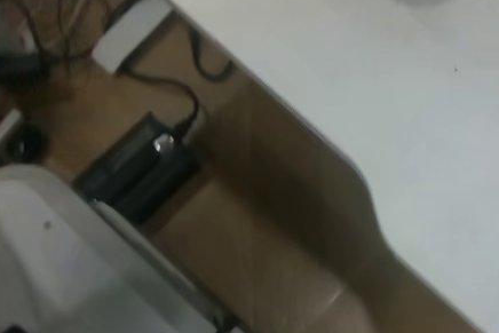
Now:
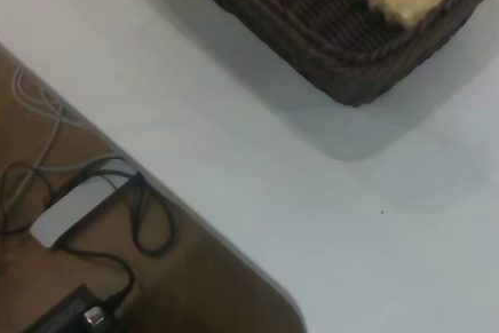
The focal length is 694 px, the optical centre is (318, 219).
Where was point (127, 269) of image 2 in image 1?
[191, 95]
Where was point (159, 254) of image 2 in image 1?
[221, 79]
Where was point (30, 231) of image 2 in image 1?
[92, 56]
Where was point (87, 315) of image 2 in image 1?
[157, 142]
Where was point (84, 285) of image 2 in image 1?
[150, 113]
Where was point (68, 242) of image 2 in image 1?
[130, 66]
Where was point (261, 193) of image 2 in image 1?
[324, 51]
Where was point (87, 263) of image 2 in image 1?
[151, 89]
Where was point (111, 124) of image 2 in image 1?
out of view
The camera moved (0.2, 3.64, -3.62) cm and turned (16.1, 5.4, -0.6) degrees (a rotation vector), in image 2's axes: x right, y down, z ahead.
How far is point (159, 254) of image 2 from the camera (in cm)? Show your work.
Same point in image 1: (221, 79)
Lens distortion: small
With the camera's turn undone = (221, 79) rotated by (-16.1, -5.4, 0.6) degrees = (156, 274)
Parallax in y = 274 − 254 = 20 px
Pixels from centre = 274 − 219 = 55 px
Depth = (focal length × move down − pixels from centre × move ahead) / parallax = (694 × 3.64 − 55 × (-3.62)) / 20 = (2526.16 − (-199.1)) / 20 = 2725.26 / 20 = 136.3 cm
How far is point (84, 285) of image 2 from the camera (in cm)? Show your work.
Same point in image 1: (150, 113)
Lens distortion: small
With the camera's turn undone = (150, 113) rotated by (-16.1, -5.4, 0.6) degrees = (79, 307)
Parallax in y = 307 − 285 = 22 px
Pixels from centre = 307 − 219 = 88 px
Depth = (focal length × move down − pixels from centre × move ahead) / parallax = (694 × 3.64 − 88 × (-3.62)) / 22 = (2526.16 − (-318.56)) / 22 = 2844.72 / 22 = 129.3 cm
